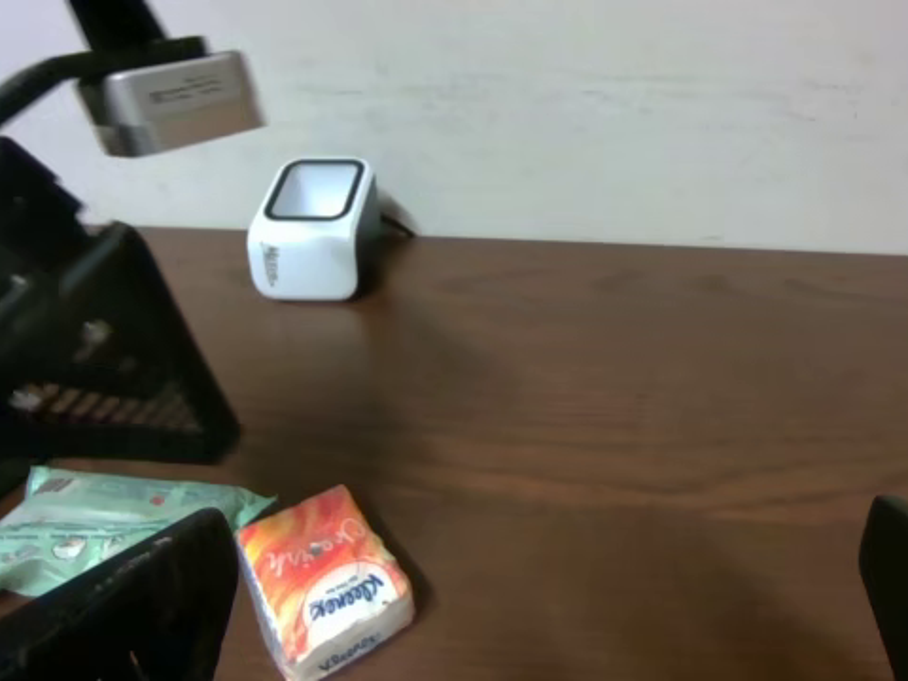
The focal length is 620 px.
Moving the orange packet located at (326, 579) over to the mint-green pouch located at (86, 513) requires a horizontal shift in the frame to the left.
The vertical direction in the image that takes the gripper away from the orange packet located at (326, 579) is up.
